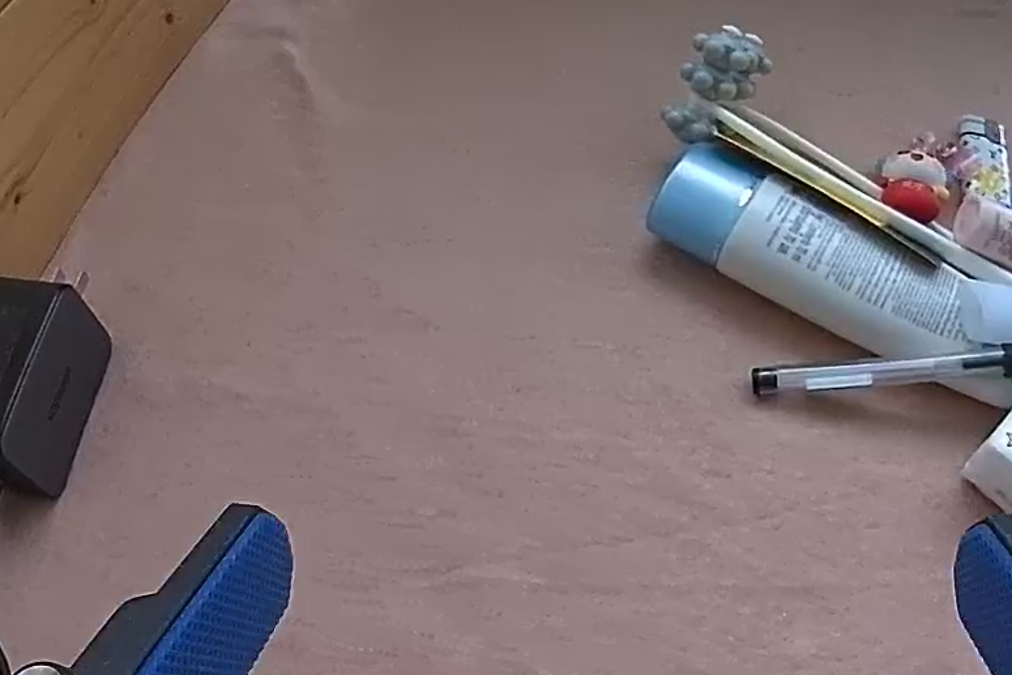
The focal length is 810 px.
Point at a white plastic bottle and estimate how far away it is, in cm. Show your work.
Pixel: (725, 206)
Edges: (659, 188), (1009, 343)
Apparent span = √((1009 - 659)² + (343 - 188)²) = 383 px
Real span ≈ 12.8 cm
Distance = focal length · real span / apparent span = 810 · 12.8 / 383 = 27.1 cm
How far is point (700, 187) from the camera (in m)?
0.270
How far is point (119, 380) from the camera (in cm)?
24.1
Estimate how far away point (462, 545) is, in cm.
21.8
